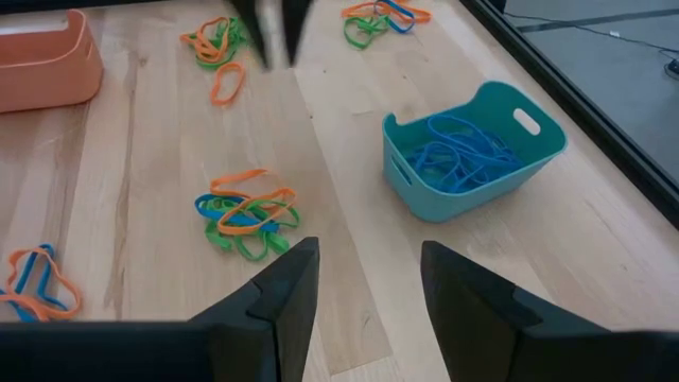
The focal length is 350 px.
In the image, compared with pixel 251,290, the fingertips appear higher.
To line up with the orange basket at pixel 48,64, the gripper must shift left.
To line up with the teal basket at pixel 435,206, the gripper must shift right.
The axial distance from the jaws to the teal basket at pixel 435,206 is 16.2 cm.
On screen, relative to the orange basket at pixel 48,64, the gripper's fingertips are lower.
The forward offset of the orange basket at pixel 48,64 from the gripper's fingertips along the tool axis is 25.5 cm.
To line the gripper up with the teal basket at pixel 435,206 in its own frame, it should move 6.6 cm to the right and 5.3 cm down.
